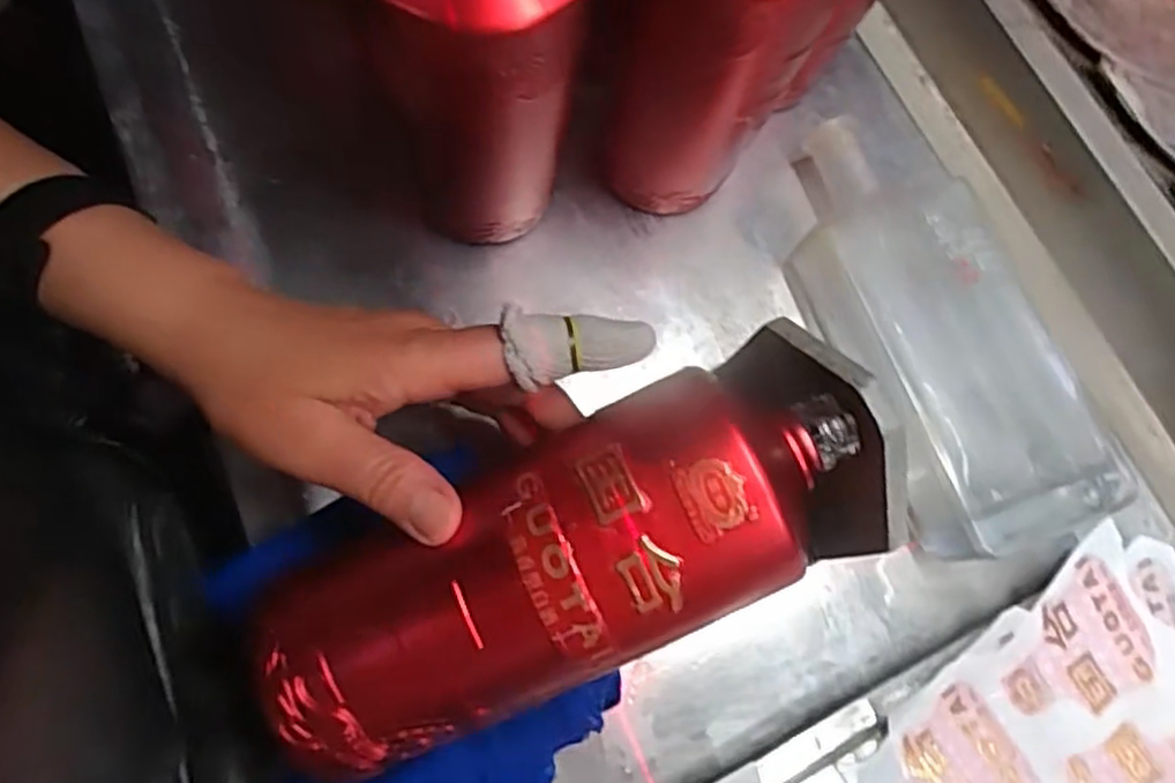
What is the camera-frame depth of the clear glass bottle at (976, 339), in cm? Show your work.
Edges: (824, 121), (1036, 545)
Physical size parallel to the image plane: about 23.9 cm
Size in the image = sqrt((1036 - 824)^2 + (545 - 121)^2) = 474 px
Focal length: about 780 px
Depth = focal length * physical size / size in the image = 780 * 23.9 / 474 = 39.3 cm
